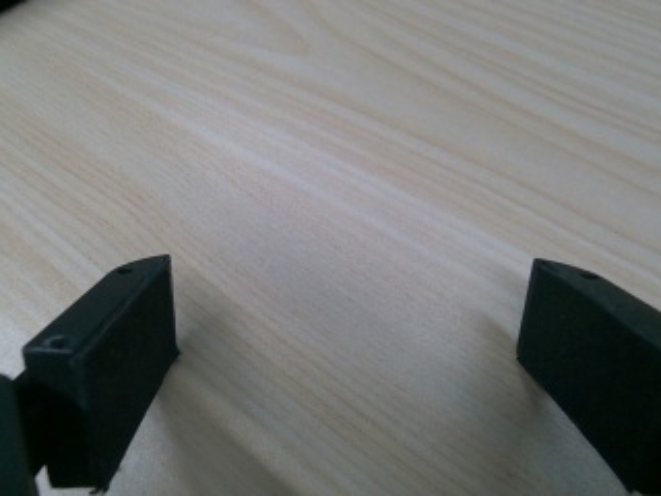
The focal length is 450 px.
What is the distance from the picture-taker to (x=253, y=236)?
0.116m

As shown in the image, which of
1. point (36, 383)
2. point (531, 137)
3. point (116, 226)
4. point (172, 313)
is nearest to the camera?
point (36, 383)

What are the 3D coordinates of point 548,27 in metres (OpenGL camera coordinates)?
(0.078, 0.079, -0.165)

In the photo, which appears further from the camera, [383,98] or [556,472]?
[383,98]

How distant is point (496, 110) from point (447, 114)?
16mm

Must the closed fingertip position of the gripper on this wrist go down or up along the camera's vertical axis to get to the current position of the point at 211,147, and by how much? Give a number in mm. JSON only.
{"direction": "up", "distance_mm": 38}

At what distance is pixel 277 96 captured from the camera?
0.142m

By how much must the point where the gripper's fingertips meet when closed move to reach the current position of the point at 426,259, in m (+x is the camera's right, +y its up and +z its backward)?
(0.022, 0.006, -0.003)

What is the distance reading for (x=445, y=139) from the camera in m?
0.136

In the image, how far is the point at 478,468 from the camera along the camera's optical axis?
0.092 m

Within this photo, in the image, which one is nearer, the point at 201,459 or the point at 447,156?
the point at 201,459

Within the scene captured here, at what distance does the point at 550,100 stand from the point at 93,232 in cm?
14.2

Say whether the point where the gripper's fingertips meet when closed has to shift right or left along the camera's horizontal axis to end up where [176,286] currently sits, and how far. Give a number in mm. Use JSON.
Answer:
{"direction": "left", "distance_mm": 40}

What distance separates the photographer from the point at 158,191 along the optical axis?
0.121 metres

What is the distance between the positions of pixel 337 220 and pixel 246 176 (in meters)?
0.029

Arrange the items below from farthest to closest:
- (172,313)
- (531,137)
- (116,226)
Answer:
(531,137), (116,226), (172,313)

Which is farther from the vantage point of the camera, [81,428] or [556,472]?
[556,472]

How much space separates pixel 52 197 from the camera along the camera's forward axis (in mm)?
118

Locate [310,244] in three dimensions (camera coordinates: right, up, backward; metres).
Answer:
(-0.005, 0.001, -0.115)

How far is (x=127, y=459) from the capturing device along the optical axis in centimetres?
8.8

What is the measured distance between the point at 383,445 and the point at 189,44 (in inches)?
5.49

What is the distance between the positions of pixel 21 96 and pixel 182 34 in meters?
0.057

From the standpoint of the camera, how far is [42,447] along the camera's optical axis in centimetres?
6.0

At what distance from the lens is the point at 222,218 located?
118 millimetres

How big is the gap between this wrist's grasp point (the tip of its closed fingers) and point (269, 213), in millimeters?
26

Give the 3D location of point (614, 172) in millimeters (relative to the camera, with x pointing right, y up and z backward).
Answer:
(81, 22, -133)

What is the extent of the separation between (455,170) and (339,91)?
0.045 metres
